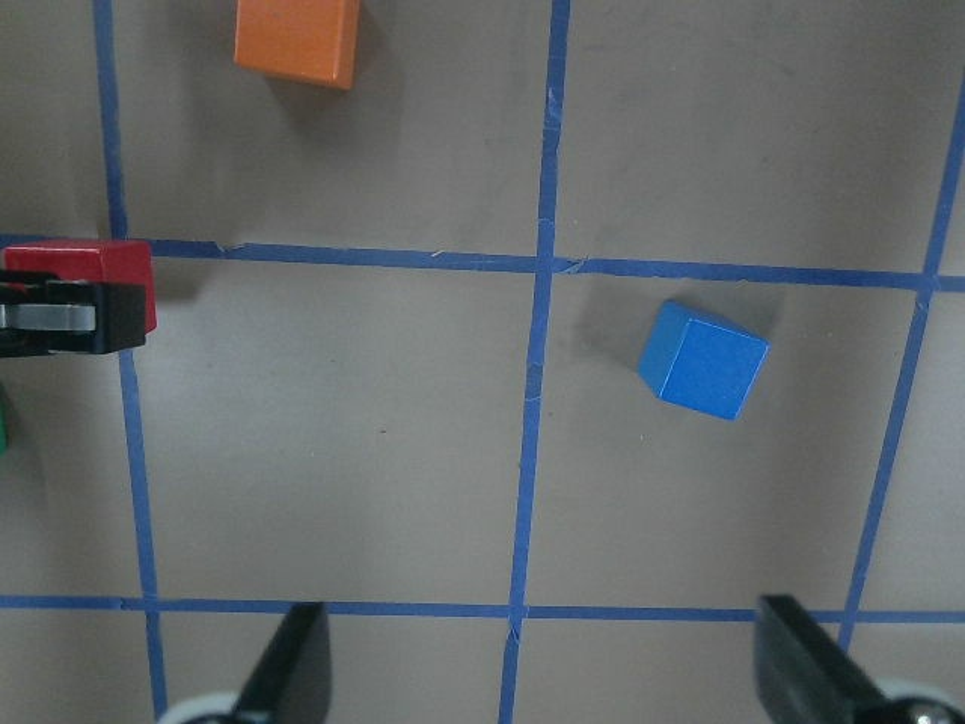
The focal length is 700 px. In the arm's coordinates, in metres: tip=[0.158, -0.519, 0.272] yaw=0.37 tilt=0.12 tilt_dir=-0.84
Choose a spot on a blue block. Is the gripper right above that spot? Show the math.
Blue block: at (703, 359)
Where the gripper would land: (487, 358)
Error right in the picture: about 0.116 m
Error up in the picture: about 0.008 m
Picture right, in the arm's axes = (cos(yaw), sin(yaw)) = (cos(0.37), sin(0.37)) = (0.932, 0.362)
Picture up, in the arm's axes = (-sin(yaw), cos(yaw)) = (-0.362, 0.932)
Move = error right * picture right + error up * picture up = 0.116 * (0.932, 0.362) + 0.008 * (-0.362, 0.932) = (0.105, 0.049) m
New position = tip + move = (0.158, -0.519) + (0.105, 0.049) = (0.263, -0.470) m
Distance to move = sqrt(0.105^2 + 0.049^2) = 0.116 m
Lined up (within 0.02 m)? 0.116 >= 0.02, so no
